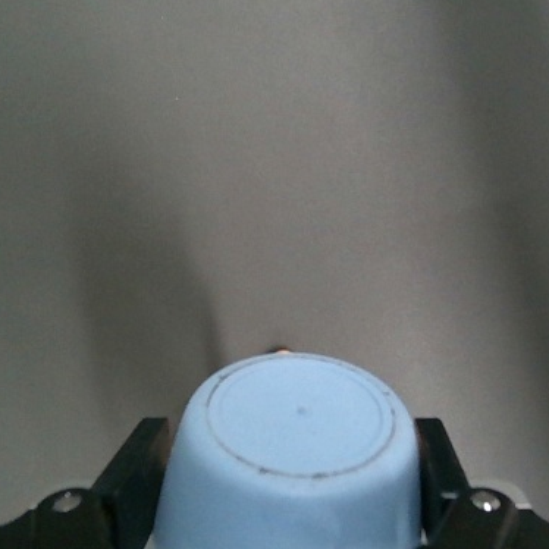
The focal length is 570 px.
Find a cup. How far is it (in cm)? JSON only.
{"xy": [291, 496], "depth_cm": 10.7}
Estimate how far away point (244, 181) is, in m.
0.459
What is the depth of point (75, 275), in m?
0.445
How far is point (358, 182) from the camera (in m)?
0.464
